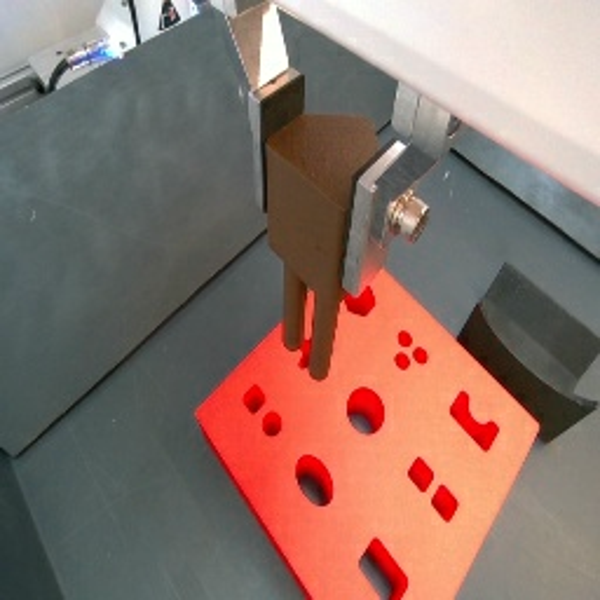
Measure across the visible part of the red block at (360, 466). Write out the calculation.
Real span: about 23.3 cm
Endpoints: (277, 547), (472, 358)
Span in pixels = sqrt((472 - 277)^2 + (547 - 358)^2) = 272 px
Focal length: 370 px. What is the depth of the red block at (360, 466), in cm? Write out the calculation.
Depth = focal length * real span / span in pixels = 370 * 23.3 / 272 = 31.7 cm
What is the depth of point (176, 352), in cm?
42.1
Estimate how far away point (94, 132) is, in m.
0.380
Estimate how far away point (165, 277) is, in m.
0.428
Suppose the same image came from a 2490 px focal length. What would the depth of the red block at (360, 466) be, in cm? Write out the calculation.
Depth = focal length * real span / span in pixels = 2490 * 23.3 / 272 = 213.3 cm
